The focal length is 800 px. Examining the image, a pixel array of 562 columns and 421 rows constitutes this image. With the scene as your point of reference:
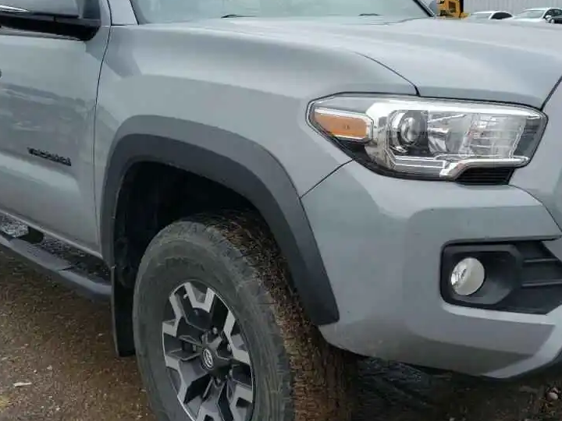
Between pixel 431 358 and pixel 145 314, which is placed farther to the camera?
pixel 145 314

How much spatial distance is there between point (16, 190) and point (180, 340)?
4.04ft

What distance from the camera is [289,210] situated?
205 cm

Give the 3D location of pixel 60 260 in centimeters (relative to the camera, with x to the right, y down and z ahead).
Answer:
(-90, 20, 333)

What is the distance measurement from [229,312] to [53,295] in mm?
2339

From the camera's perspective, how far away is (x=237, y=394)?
246 cm

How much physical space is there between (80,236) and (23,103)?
2.04 ft

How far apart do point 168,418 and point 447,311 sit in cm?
117

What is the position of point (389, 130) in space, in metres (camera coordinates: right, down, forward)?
(0.26, -0.19, 1.94)

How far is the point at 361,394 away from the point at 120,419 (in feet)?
3.10

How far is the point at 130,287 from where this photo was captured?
2.87 metres

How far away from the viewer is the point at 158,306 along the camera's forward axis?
2646 millimetres

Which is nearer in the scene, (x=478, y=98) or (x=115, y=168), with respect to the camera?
(x=478, y=98)

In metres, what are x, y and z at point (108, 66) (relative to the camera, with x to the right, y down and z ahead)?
(-0.59, -0.49, 2.76)

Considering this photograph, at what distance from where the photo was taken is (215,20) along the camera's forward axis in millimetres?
2847

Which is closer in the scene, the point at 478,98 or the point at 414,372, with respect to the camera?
the point at 478,98

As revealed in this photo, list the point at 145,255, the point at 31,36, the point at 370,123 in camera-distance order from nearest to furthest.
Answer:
the point at 370,123, the point at 145,255, the point at 31,36

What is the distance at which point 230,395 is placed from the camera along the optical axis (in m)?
2.52

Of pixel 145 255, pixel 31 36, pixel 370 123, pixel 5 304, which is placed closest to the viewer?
pixel 370 123

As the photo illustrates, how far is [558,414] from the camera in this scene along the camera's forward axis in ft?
10.0

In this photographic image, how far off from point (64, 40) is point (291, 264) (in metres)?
1.47

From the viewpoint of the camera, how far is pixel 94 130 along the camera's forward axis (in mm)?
2804

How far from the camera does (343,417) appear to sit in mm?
2330
